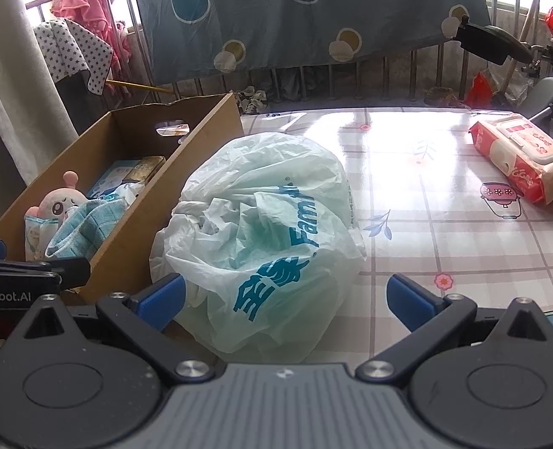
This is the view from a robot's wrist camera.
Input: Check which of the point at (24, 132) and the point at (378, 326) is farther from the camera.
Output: the point at (24, 132)
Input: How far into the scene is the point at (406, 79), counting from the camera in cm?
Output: roughly 141.6 centimetres
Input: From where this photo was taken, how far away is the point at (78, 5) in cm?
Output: roughly 114.0 centimetres
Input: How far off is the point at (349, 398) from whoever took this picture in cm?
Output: roughly 5.2 centimetres
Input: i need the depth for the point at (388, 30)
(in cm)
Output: roughly 120.4 centimetres
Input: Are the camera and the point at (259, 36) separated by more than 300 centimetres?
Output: no
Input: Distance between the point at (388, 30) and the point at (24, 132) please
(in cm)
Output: roughly 149.4 centimetres
